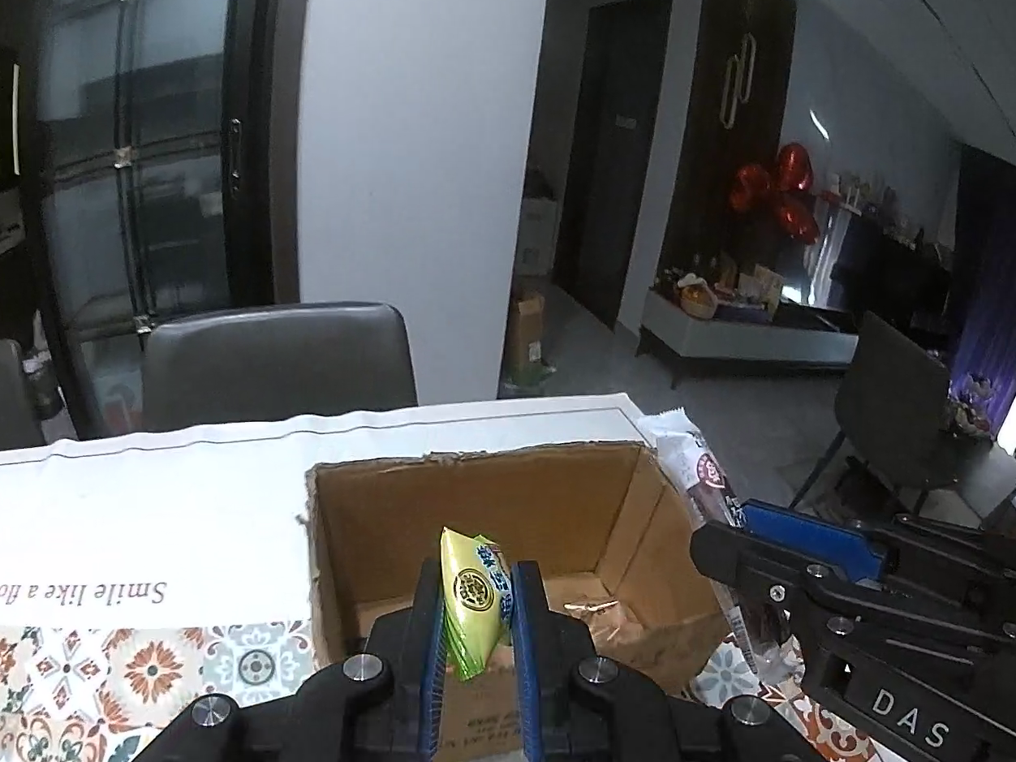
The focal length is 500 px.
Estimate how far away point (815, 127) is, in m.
1.900
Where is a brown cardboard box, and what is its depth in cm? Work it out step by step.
Location: (523, 349)
Opposite edges: (522, 381), (525, 291)
Size in the image = √((525 - 522)² + (381 - 291)²) = 90 px
Physical size ≈ 29.1 cm
Depth = focal length × physical size / size in the image = 500 × 29.1 / 90 = 161.7 cm
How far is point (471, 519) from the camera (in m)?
0.341
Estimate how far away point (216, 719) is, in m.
0.064
